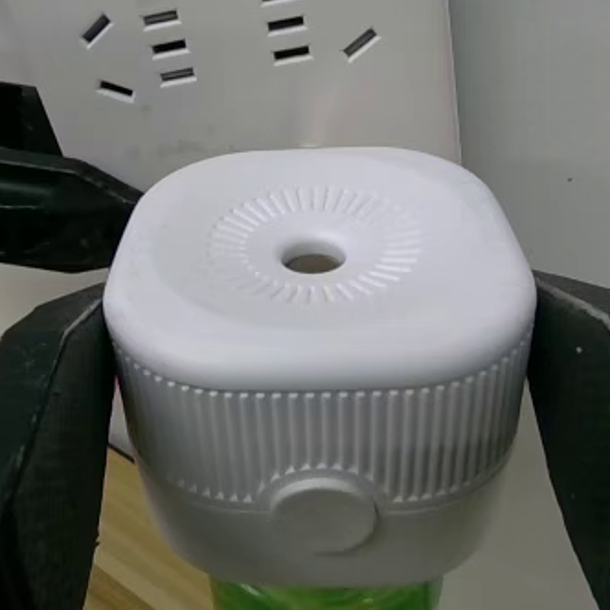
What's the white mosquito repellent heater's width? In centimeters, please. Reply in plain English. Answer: Measured across, the white mosquito repellent heater comes to 4.8 centimetres.
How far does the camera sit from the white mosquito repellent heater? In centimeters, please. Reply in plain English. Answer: The camera depth at the white mosquito repellent heater is 7.8 centimetres.
